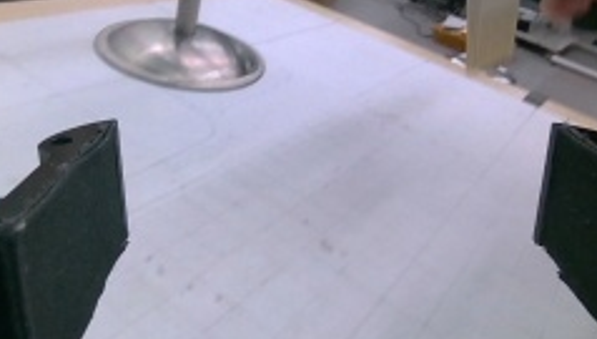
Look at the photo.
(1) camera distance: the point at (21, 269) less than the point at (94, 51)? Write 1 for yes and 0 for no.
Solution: 1
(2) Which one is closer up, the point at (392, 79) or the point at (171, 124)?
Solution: the point at (171, 124)
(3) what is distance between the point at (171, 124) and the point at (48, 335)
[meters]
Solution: approx. 0.31 meters
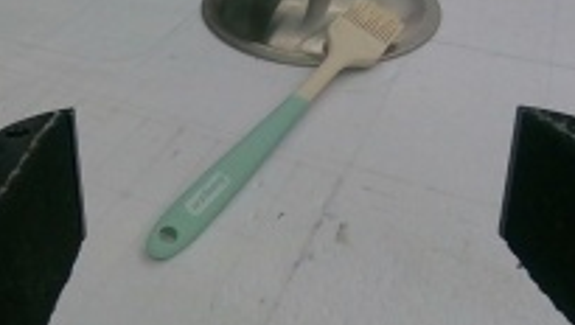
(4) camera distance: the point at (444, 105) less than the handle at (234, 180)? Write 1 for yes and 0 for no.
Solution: 0
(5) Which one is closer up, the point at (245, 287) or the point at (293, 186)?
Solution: the point at (245, 287)
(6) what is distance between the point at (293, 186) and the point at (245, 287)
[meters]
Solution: approx. 0.06 meters
